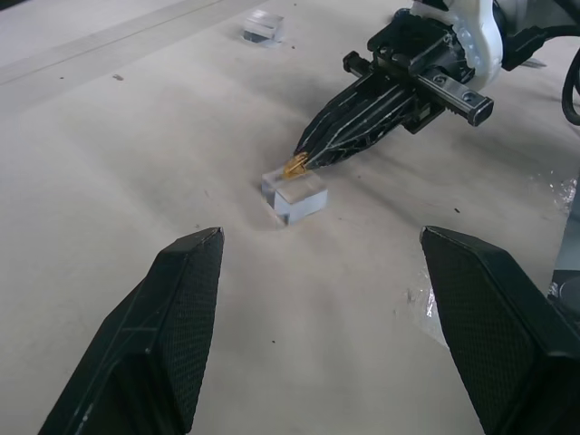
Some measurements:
What distance is the point at x=517, y=225 from the camera at? 23.6 centimeters
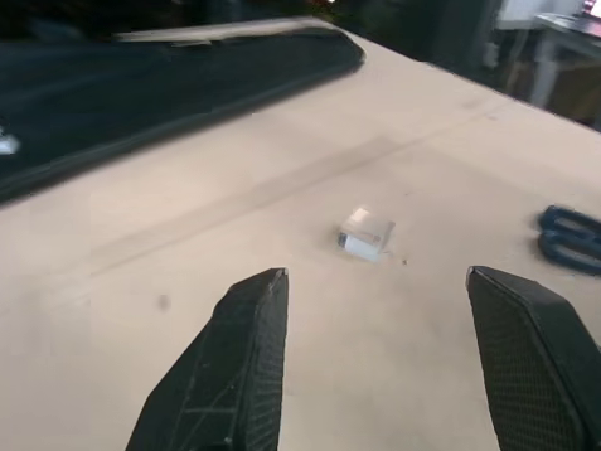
What distance is the point at x=218, y=221 from the camera at? 35.2 centimeters
